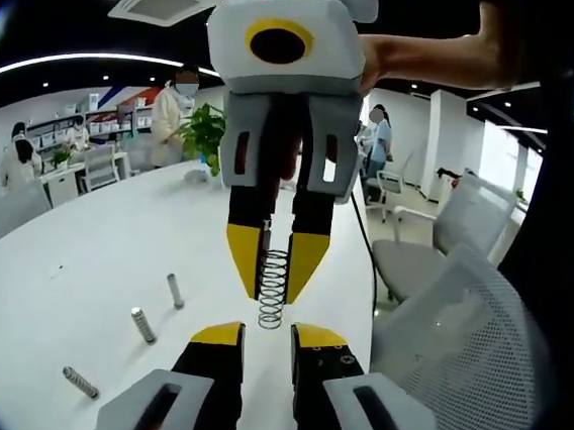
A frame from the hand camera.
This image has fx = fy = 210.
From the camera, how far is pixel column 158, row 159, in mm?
1361 mm

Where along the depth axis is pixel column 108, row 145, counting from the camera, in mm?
1991 mm

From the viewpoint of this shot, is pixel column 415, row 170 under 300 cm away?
no

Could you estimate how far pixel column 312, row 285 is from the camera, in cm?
34.0 cm

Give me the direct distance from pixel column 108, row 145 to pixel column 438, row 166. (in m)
5.866 m

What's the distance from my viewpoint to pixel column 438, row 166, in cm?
369.5 cm

